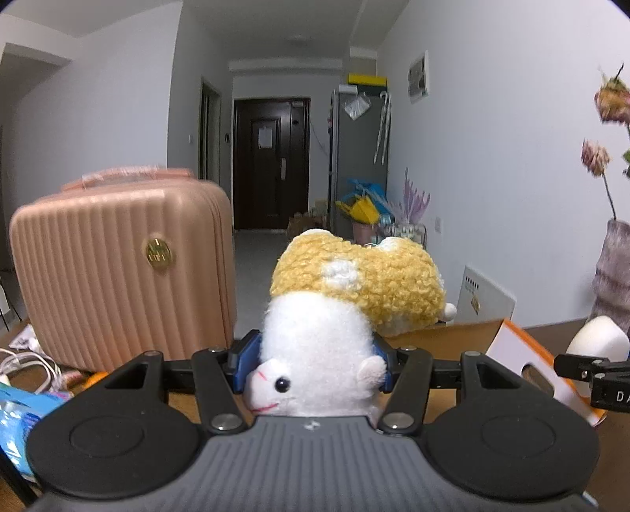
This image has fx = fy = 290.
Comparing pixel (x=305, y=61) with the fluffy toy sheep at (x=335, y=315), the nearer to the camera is the fluffy toy sheep at (x=335, y=315).
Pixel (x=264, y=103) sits 4.01 m from the camera.
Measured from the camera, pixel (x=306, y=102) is 4.04 m away.
